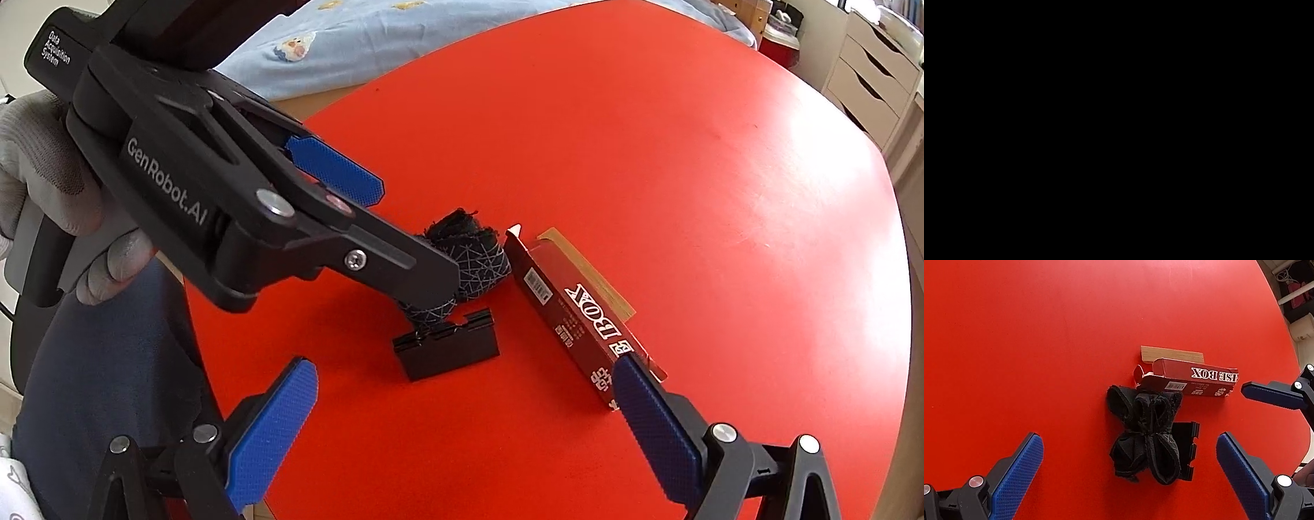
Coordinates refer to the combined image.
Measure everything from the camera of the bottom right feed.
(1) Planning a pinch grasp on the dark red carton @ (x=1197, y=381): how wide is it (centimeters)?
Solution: 2.5 centimeters
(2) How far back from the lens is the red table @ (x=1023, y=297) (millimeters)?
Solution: 134 millimeters
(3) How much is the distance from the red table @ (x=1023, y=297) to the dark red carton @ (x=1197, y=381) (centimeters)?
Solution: 14.3 centimeters
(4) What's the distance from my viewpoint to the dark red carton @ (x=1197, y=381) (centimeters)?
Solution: 15.6 centimeters
